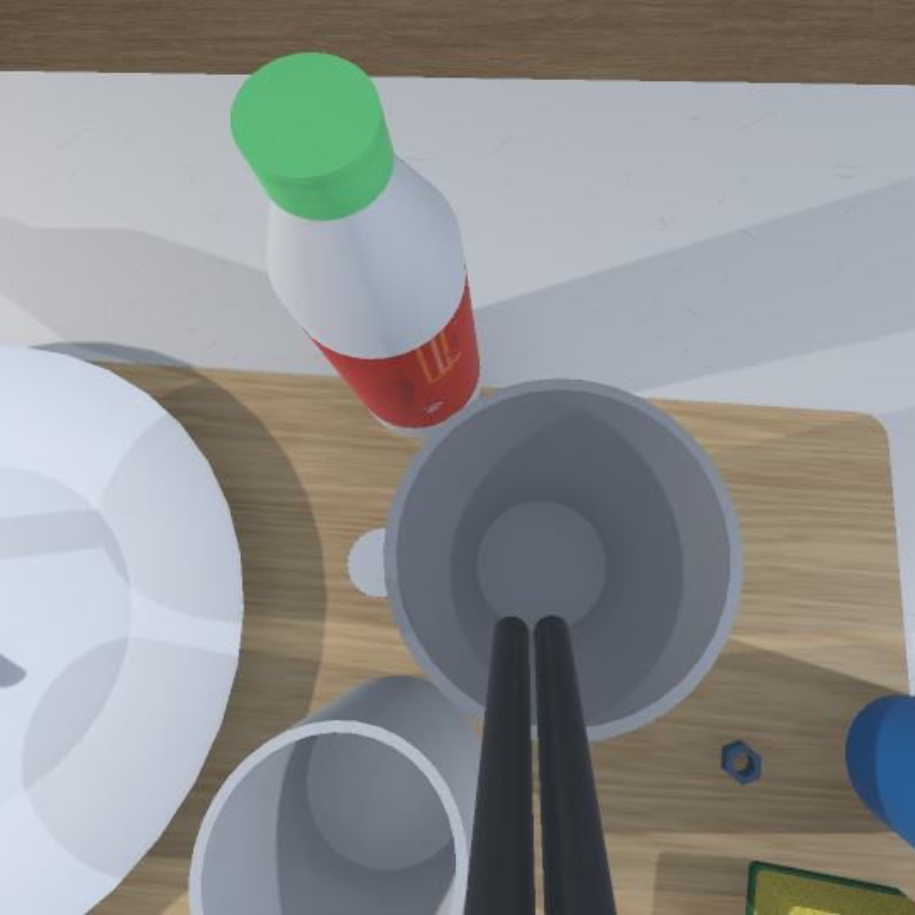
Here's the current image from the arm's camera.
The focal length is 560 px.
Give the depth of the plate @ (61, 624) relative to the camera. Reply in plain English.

The plate sits about 9.0 inches away.

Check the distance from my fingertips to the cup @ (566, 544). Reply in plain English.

I estimate 5.1 inches.

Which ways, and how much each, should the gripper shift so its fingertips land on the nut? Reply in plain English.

Shift 3.4 inches right, 4.1 inches down and 3.7 inches forward.

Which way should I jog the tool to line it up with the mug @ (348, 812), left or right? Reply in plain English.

Left, judging by the image.

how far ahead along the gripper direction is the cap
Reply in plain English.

4.1 inches.

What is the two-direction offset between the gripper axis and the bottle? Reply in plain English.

Approximately 1.6 inches left and 3.1 inches up.

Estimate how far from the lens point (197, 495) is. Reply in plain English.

That's 9.0 inches.

